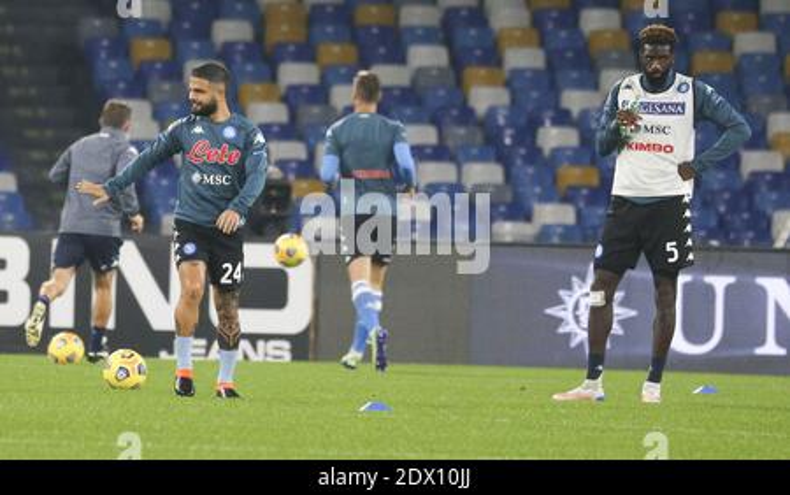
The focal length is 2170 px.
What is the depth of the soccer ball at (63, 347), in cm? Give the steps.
Endpoints: (47, 348), (85, 348)
Real size ≈ 29.1 cm
Size in pixels = 85 − 47 = 38 px
Distance = focal length × real size ÷ size in pixels = 2170 × 29.1 ÷ 38 = 1661.8 cm
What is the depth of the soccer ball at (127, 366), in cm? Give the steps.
Endpoints: (102, 371), (147, 371)
Real size ≈ 28.1 cm
Size in pixels = 147 − 102 = 45 px
Distance = focal length × real size ÷ size in pixels = 2170 × 28.1 ÷ 45 = 1355.0 cm
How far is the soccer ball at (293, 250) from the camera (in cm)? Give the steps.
Endpoints: (273, 250), (308, 250)
Real size ≈ 26.1 cm
Size in pixels = 308 − 273 = 35 px
Distance = focal length × real size ÷ size in pixels = 2170 × 26.1 ÷ 35 = 1618.2 cm
